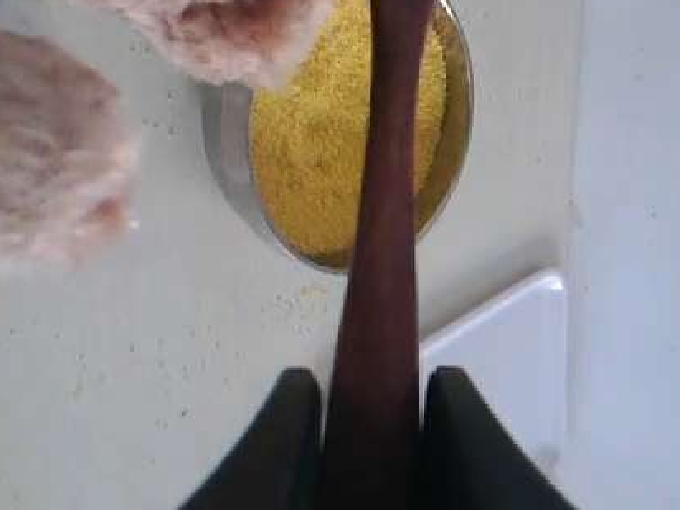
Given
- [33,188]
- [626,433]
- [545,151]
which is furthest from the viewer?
[626,433]

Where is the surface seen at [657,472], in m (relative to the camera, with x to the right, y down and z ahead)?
(0.244, 0.167, 0.628)

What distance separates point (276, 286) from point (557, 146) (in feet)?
0.876

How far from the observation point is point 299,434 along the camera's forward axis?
0.096 metres

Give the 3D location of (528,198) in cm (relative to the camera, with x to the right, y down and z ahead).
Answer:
(13.5, -4.0, 57.2)

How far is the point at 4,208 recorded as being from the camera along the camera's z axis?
130 millimetres

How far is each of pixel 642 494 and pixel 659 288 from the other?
174 mm

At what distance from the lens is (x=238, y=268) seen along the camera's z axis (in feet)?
1.321

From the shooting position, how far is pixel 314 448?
0.096 m

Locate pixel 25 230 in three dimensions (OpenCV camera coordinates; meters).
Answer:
(-0.050, -0.004, 0.134)

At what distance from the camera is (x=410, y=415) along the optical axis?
10.2 cm

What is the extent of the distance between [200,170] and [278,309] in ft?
0.299

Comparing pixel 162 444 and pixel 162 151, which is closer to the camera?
pixel 162 151

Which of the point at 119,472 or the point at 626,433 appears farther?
the point at 626,433

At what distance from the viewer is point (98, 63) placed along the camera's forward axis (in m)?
0.329

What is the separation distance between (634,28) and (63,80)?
0.491m

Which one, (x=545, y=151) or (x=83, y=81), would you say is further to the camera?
(x=545, y=151)

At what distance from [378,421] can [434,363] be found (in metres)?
0.440

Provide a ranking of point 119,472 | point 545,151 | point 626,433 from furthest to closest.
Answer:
point 626,433 > point 545,151 > point 119,472

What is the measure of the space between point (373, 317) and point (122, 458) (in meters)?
0.310

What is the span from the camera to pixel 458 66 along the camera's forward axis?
0.392m

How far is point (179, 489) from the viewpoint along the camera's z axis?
41.0cm

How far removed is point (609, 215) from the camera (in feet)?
1.962
